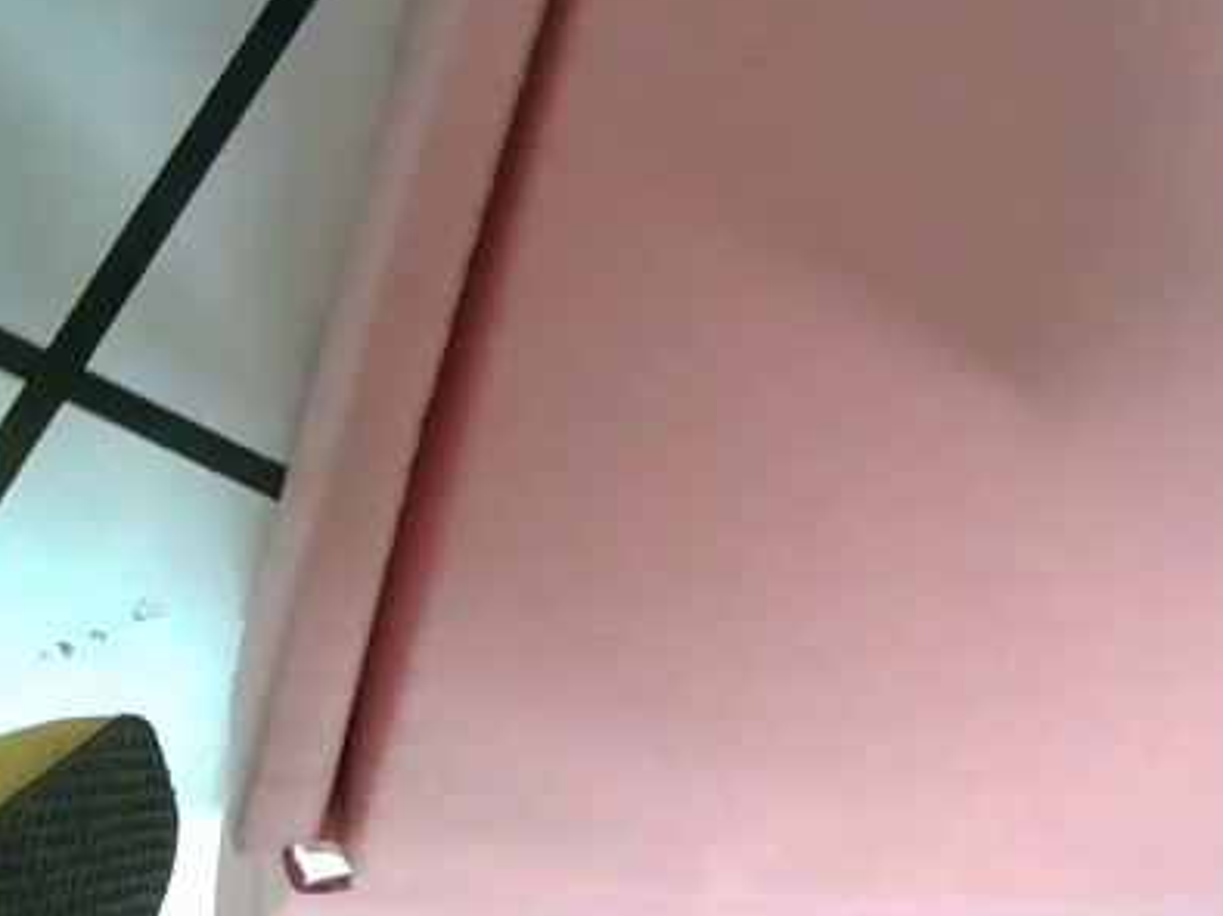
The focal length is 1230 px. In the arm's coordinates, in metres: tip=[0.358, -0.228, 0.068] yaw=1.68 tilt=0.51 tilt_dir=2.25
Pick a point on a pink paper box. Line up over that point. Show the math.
Pink paper box: at (960, 355)
Where the gripper would land: (653, 691)
Gap right in the picture ≈ 0.033 m
Gap up in the picture ≈ 0.027 m
Picture right, in the arm's axes = (cos(yaw), sin(yaw)) = (cos(1.68), sin(1.68)) = (-0.109, 0.994)
Picture up, in the arm's axes = (-sin(yaw), cos(yaw)) = (-0.994, -0.109)
Move = gap right × picture right + gap up × picture up = 0.033 × (-0.109, 0.994) + 0.027 × (-0.994, -0.109) = (-0.030, 0.030) m
Target = tip + move = (0.358, -0.228) + (-0.030, 0.030) = (0.328, -0.198) m
Distance to move = √((-0.030)² + 0.030²) = 0.042 m
Lined up to begin with (within 0.02 m)? 0.042 ≥ 0.02, so no
